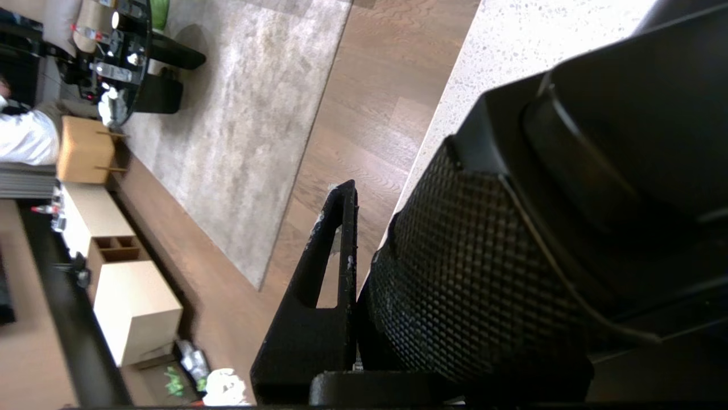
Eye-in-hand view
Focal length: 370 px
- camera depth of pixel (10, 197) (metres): 3.6
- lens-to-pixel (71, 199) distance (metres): 3.2
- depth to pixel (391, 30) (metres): 1.5
